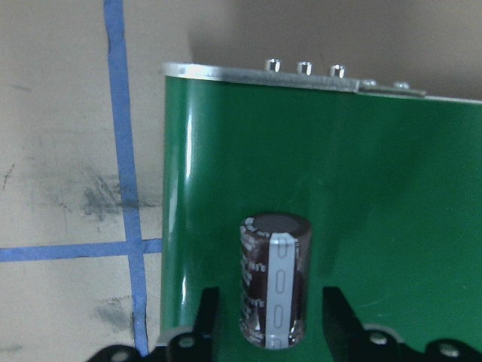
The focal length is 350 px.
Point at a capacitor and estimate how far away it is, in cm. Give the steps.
Position in the image: (275, 239)
Opposite edges: (242, 280), (306, 280)
Size in pixels = 306 − 242 = 64 px
Real size ≈ 2.6 cm
Depth = focal length × real size ÷ size in pixels = 350 × 2.6 ÷ 64 = 14.2 cm
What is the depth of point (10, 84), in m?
0.20
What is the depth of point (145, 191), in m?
0.22
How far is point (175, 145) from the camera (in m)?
0.15
